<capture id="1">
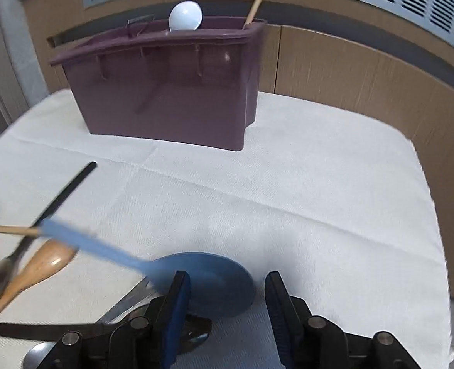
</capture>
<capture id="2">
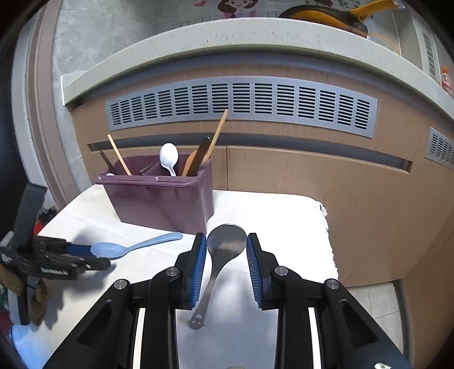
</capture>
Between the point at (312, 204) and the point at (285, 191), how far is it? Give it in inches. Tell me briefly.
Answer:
Just about 2.5 inches.
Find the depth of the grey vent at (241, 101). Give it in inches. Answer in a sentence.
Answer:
I'd estimate 10.6 inches.
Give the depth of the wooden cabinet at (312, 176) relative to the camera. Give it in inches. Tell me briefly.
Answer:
Roughly 12.3 inches.
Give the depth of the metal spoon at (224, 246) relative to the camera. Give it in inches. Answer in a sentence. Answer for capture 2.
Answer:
It's about 4.7 inches away.
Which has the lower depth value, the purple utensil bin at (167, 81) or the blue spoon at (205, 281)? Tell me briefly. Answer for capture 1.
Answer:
Should be the blue spoon.
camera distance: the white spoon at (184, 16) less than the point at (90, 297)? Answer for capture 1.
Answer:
No
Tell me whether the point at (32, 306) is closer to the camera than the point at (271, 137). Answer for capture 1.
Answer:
Yes
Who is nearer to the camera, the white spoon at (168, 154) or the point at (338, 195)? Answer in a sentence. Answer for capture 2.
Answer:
The white spoon at (168, 154) is closer.
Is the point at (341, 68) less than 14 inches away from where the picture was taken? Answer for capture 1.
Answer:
Yes
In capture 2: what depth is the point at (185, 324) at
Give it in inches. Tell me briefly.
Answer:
Maybe 5.8 inches.
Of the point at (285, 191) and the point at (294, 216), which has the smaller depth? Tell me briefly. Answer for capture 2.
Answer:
The point at (294, 216), by the look of it.
